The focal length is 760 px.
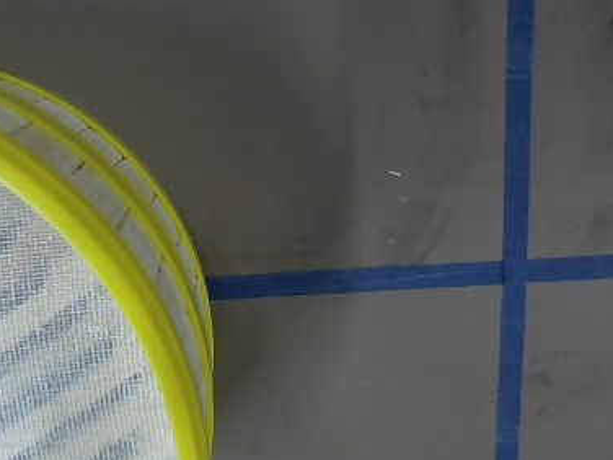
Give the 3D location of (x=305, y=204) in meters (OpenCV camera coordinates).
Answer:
(0.000, -0.010, 0.298)

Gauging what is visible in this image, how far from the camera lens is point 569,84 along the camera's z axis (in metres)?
0.299

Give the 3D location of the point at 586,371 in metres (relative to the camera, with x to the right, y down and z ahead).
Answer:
(0.115, 0.059, 0.326)

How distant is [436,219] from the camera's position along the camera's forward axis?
305 mm

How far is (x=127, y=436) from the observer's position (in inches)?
8.57

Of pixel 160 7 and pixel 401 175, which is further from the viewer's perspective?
pixel 401 175

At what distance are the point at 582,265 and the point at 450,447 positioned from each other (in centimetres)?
9.3

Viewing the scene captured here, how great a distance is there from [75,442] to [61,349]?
0.096 feet

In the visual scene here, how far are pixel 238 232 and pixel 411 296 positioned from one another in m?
0.075

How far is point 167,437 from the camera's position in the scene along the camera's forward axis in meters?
0.218

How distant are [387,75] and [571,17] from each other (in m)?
0.071

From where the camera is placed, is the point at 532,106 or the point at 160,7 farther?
the point at 532,106

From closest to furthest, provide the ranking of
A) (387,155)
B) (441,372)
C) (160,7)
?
(160,7)
(387,155)
(441,372)

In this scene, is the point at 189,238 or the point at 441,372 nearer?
the point at 189,238

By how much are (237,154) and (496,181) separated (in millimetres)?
101

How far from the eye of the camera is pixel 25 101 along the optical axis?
0.225 metres

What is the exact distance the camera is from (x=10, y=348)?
21.0 cm

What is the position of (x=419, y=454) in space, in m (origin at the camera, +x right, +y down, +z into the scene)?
(0.048, 0.095, 0.327)

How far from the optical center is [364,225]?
11.91 inches

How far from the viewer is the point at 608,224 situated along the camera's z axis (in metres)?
0.313

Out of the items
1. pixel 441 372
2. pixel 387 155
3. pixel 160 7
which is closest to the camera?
pixel 160 7

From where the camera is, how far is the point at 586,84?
0.300 metres
